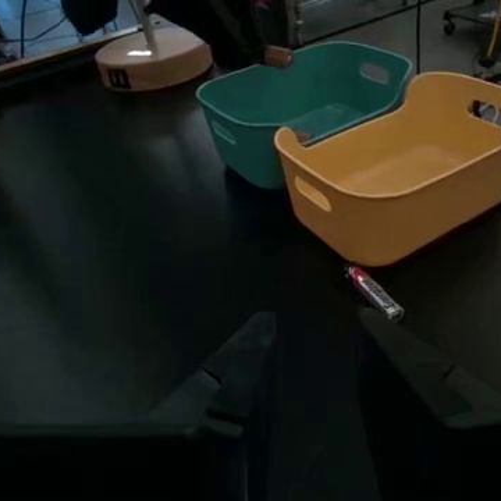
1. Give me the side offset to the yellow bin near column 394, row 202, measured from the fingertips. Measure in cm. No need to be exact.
Right: 5 cm
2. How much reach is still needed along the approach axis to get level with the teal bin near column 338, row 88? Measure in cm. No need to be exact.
35 cm
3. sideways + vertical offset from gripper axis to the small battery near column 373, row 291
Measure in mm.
Right: 48 mm and down: 50 mm
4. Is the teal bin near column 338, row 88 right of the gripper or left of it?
Right
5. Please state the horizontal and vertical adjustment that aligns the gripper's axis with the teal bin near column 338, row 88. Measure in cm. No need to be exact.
Right: 6 cm and up: 5 cm
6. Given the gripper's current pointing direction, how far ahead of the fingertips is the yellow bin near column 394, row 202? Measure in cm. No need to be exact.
13 cm
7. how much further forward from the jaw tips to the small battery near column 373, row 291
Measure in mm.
125 mm
